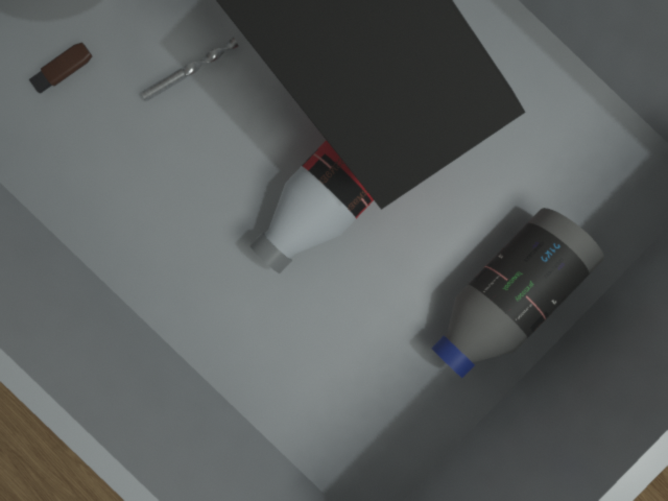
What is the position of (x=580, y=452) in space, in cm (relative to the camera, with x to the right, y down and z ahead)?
(13.3, 10.9, 30.2)

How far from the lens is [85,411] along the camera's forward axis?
27.8cm

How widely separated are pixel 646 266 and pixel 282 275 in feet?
0.881

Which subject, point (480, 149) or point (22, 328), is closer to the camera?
point (22, 328)

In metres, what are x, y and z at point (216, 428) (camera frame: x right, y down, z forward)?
(-0.080, 0.121, 0.379)

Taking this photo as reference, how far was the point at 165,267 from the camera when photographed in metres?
0.433

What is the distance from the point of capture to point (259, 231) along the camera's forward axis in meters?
0.432

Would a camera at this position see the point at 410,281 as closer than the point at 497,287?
No

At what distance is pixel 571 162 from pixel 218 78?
0.279m

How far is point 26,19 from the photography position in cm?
43.3

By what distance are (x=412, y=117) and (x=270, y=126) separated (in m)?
0.162

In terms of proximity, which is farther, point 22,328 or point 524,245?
point 524,245

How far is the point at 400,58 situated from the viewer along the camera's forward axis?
0.943 ft

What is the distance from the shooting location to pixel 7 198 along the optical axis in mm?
420

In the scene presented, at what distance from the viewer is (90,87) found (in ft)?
1.419

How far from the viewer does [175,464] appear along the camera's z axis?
30.3cm

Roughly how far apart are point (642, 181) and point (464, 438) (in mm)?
240
